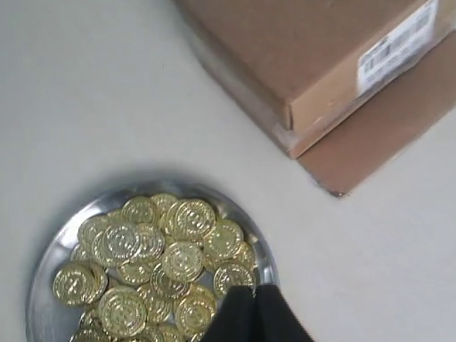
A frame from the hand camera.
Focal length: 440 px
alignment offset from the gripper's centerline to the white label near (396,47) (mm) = right: 107 and up: 63
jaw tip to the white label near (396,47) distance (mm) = 264
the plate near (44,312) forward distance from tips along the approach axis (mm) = 207
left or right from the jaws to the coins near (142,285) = left
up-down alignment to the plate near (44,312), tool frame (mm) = down: 142
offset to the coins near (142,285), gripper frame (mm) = left: 86, down: 122 and forward: 214
